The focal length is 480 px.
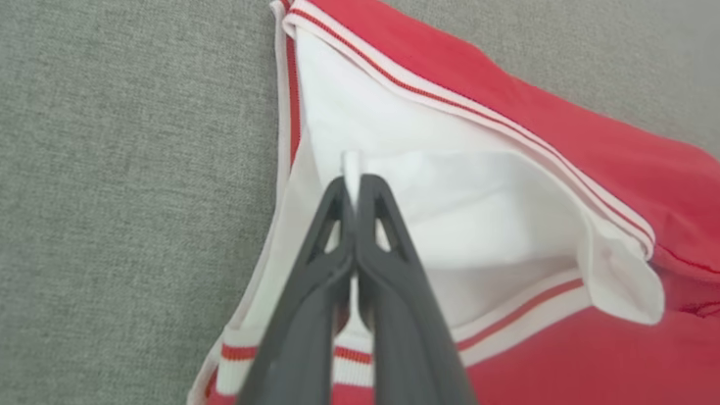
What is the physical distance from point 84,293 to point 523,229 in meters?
0.156

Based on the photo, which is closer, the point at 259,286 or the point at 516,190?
the point at 259,286

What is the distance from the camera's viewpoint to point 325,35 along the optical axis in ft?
0.592

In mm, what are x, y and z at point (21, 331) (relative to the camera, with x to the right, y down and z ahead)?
(-94, 36, 128)

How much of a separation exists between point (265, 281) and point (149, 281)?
0.035 metres

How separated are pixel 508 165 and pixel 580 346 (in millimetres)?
84

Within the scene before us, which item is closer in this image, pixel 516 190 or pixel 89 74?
pixel 89 74

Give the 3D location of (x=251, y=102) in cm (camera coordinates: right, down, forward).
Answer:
(-4.0, -3.7, 17.2)

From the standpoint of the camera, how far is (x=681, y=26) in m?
0.347

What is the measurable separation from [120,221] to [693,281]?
265mm

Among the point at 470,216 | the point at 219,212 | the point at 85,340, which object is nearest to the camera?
the point at 85,340

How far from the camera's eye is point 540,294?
0.624 feet

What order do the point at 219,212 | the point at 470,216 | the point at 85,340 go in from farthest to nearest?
the point at 470,216 > the point at 219,212 > the point at 85,340

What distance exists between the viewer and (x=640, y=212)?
0.229 meters

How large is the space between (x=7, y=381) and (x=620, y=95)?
0.306m

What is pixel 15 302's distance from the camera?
129mm

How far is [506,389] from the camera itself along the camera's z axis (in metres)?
0.182

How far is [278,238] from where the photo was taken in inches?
6.05

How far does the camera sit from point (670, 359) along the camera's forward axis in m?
0.218

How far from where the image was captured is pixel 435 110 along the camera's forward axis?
0.187m

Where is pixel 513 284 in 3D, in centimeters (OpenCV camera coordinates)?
(6.1, 3.2, 18.9)

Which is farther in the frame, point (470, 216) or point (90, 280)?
point (470, 216)

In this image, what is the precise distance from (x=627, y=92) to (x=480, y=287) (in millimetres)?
172
